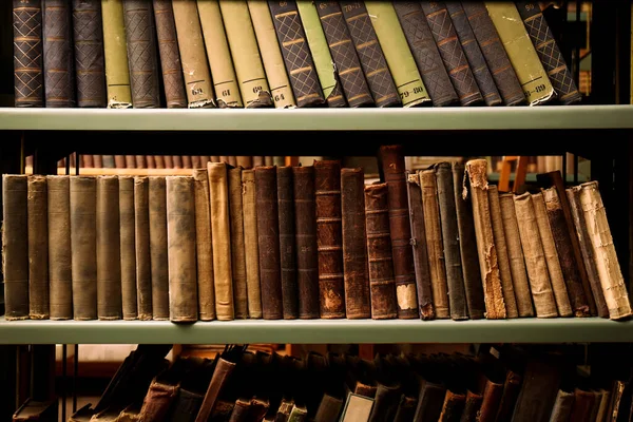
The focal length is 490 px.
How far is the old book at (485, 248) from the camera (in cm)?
91.2
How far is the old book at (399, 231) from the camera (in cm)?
93.0
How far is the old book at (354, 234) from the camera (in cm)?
92.7
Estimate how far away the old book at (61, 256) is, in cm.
90.8
